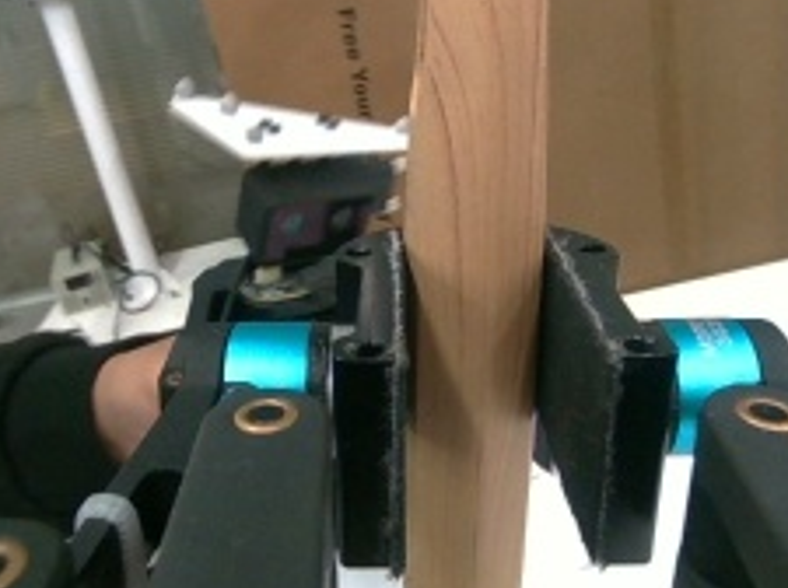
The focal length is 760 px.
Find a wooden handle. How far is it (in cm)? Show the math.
Location: (478, 155)
Edges: (410, 265), (540, 266)
Size in the image = √((540 − 410)² + (266 − 265)²) = 130 px
Real size ≈ 1.7 cm
Distance = focal length × real size ÷ size in the image = 760 × 1.7 ÷ 130 = 9.9 cm
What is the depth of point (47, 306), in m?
2.558
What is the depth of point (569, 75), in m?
1.763
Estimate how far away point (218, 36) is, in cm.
175.3
